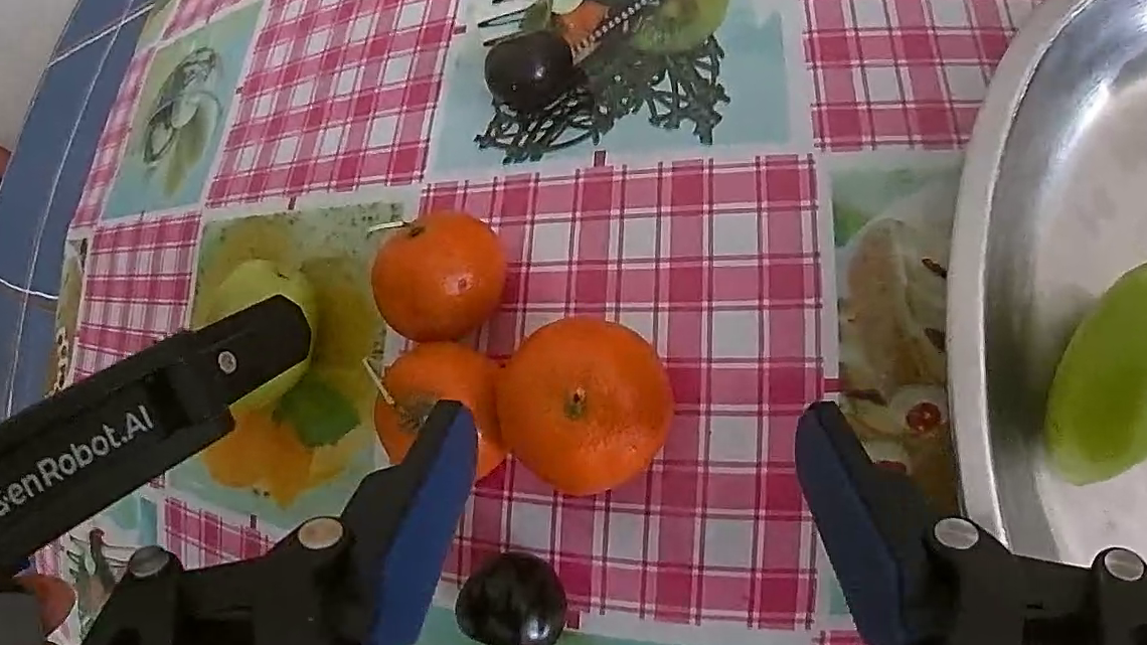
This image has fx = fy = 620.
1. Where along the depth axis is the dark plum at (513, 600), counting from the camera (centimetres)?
about 12.6 centimetres
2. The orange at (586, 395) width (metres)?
about 0.037 metres
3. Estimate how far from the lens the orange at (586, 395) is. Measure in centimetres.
about 12.2 centimetres
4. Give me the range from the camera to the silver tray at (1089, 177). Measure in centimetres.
about 13.4 centimetres
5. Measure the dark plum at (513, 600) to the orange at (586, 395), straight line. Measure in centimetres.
about 5.5 centimetres
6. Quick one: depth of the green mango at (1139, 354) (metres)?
about 0.095 metres
